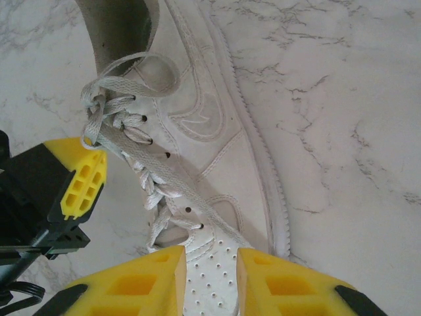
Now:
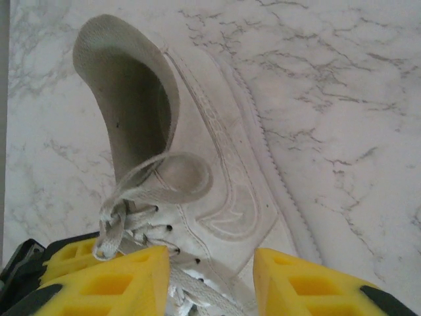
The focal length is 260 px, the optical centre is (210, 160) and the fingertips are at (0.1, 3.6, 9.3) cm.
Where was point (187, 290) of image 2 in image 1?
[157, 182]
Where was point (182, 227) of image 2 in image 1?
[156, 119]
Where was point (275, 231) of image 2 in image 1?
[238, 139]
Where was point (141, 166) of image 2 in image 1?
[123, 60]
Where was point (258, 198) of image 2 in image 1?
[224, 109]
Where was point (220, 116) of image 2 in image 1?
[194, 36]
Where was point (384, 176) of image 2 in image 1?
[332, 99]
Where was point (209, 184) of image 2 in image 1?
[181, 85]
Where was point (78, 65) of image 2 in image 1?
out of view
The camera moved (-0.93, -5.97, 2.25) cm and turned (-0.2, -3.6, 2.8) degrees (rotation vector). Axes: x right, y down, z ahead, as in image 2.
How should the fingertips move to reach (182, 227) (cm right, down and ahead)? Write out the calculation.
Match in image 1: (156, 119)
Lens distortion: small
Without the rotation = (156, 119) rotated by (0.2, 3.6, -2.8) degrees = (171, 121)
Disparity in y = 121 - 227 = -106 px
Pixels from centre = 121 - 160 = -39 px
Depth = (focal length * move down - pixels from centre * move ahead) / disparity = (260 * (-5.97) - (-39) * 2.25) / (-106) = (-1552.2 - (-87.75)) / (-106) = -1464.45 / (-106) = 13.8 cm
Right of the camera = (x - centre x) * depth / focal length = (182 - 210) * 13.8 / 260 = -1.5 cm
Down from the camera = (y - centre y) * depth / focal length = (227 - 160) * 13.8 / 260 = 3.6 cm
Offset = (right, down, depth) - fingertips = (-1.5, 3.6, 13.8) - (0.1, 3.6, 9.3) = (-1.6, 0.0, 4.5) cm
Is that point where the fingertips would close? no
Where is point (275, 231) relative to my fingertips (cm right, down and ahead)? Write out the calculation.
Match in image 1: (238, 139)
Lens distortion: small
Without the rotation = (238, 139) rotated by (0.2, 3.6, -2.8) degrees = (254, 136)
Disparity in y = 136 - 231 = -95 px
Pixels from centre = 136 - 160 = -24 px
Depth = (focal length * move down - pixels from centre * move ahead) / disparity = (260 * (-5.97) - (-24) * 2.25) / (-95) = (-1552.2 - (-54)) / (-95) = -1498.2 / (-95) = 15.8 cm
Right of the camera = (x - centre x) * depth / focal length = (275 - 210) * 15.8 / 260 = 4.0 cm
Down from the camera = (y - centre y) * depth / focal length = (231 - 160) * 15.8 / 260 = 4.3 cm
Offset = (right, down, depth) - fingertips = (4.0, 4.3, 15.8) - (0.1, 3.6, 9.3) = (3.9, 0.7, 6.5) cm
Is that point where the fingertips would close? no
